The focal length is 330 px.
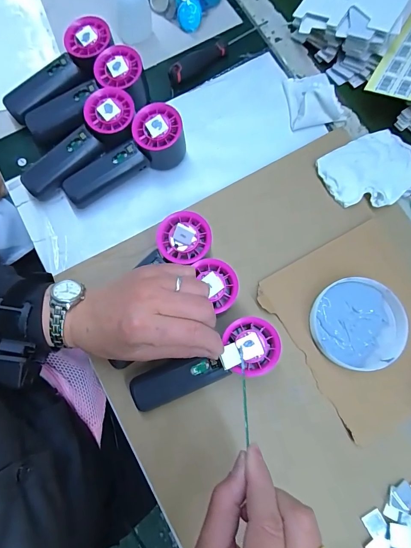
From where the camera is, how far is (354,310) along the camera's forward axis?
0.377 m

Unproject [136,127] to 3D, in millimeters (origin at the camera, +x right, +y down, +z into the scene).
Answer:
(-79, -166, 383)

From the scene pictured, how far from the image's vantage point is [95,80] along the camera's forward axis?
0.399m

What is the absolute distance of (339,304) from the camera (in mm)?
375

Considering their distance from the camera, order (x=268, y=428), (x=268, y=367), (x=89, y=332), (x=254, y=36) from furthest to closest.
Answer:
(x=254, y=36) → (x=268, y=428) → (x=268, y=367) → (x=89, y=332)

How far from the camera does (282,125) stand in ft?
1.471

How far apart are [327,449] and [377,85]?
0.435 metres

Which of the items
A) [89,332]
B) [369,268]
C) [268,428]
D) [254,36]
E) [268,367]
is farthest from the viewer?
[254,36]

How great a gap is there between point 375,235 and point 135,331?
12.43 inches

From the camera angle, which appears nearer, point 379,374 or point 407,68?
point 379,374

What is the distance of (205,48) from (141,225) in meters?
0.263

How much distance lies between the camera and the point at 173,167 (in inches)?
16.74

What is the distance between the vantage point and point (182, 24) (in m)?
0.479

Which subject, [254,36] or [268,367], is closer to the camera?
[268,367]

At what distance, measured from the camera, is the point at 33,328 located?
28.2 cm

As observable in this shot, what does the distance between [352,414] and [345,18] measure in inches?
19.24

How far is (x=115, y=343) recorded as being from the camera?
10.56 inches

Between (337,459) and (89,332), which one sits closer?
(89,332)

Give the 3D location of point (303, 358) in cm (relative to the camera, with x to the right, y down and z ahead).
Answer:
(10.9, 9.6, 36.9)

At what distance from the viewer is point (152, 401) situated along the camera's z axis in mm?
325

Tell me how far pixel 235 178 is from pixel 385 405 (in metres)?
0.316

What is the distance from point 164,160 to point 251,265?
0.173 metres

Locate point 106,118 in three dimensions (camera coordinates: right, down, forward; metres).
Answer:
(-0.114, -0.176, 0.383)
